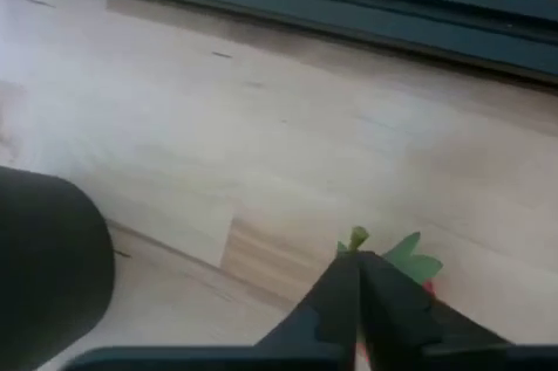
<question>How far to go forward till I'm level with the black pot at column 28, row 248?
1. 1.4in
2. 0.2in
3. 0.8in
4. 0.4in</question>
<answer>3</answer>
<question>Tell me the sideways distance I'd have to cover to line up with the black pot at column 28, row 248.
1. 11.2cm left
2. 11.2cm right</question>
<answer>1</answer>
